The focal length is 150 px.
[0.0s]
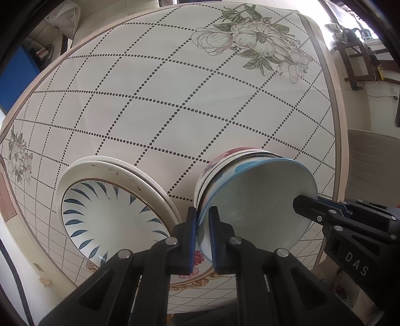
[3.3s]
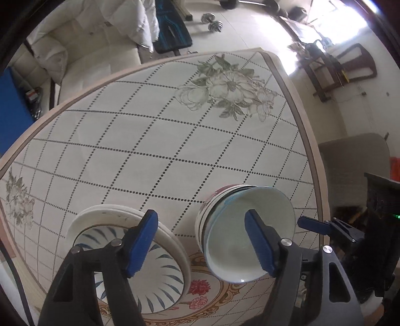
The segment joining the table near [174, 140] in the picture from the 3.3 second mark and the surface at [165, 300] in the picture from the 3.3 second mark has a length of 26.1 cm.
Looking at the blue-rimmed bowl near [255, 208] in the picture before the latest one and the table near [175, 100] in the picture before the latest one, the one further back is the table.
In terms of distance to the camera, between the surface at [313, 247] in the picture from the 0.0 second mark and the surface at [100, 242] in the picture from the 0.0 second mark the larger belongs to the surface at [313, 247] in the picture from the 0.0 second mark.
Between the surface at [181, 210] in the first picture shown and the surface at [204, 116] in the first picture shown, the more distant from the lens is the surface at [181, 210] in the first picture shown.
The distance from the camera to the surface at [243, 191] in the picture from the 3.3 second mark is 14.3 cm.
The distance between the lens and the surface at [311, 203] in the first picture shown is 10.9 cm.
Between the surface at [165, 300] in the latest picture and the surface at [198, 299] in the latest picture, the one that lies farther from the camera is the surface at [198, 299] in the latest picture.
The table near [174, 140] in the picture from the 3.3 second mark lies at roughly 22.0 cm from the camera.
